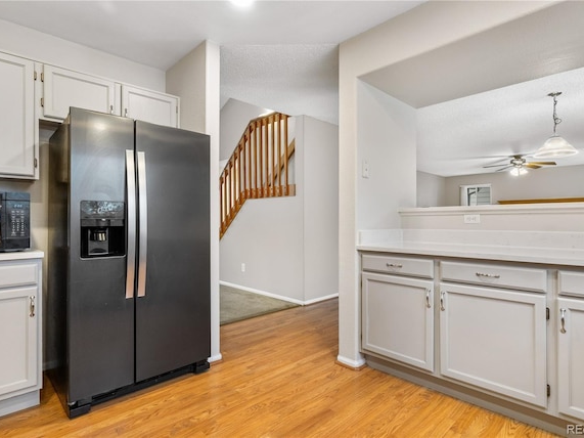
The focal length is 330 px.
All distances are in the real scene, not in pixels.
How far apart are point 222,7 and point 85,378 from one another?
238cm

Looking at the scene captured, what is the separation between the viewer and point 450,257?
1956 mm

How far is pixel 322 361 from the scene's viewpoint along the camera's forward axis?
253cm

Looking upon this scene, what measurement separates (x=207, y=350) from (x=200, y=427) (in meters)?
0.65

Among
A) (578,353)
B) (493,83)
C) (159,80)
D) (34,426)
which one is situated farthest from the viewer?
(159,80)

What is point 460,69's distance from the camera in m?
2.19

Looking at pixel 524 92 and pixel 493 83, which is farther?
pixel 524 92

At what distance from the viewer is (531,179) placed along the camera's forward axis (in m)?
8.32

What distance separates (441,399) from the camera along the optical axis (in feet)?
6.46

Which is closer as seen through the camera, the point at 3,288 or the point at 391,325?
the point at 3,288

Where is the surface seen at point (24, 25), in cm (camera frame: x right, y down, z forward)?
(-187, -136, 239)

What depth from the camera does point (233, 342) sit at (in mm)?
2970

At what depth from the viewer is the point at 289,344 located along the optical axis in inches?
114

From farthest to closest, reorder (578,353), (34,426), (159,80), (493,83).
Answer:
1. (159,80)
2. (493,83)
3. (34,426)
4. (578,353)

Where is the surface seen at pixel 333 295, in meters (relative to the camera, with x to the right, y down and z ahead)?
(0.60, 1.07, 4.62)

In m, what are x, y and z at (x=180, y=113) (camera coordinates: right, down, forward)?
(-0.95, -0.90, 2.85)

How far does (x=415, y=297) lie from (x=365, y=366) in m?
0.72

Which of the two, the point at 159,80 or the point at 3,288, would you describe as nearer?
the point at 3,288

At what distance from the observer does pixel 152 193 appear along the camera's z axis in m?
2.13

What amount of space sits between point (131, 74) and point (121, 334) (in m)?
2.18

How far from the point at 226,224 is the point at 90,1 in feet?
11.8

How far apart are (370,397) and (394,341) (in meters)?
0.40

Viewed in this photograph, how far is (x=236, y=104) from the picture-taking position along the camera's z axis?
236 inches
